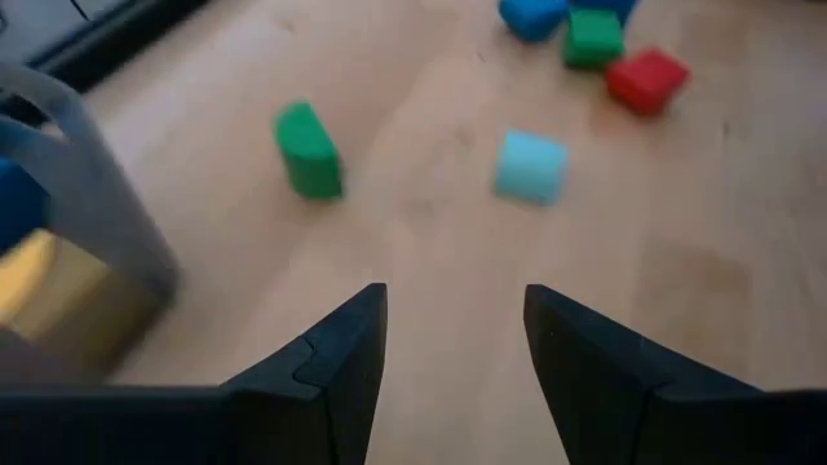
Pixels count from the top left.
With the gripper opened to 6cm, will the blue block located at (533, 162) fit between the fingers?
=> yes
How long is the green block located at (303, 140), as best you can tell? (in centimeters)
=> 4.5
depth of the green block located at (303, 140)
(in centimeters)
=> 18.0
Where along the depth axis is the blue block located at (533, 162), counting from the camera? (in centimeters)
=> 19.8
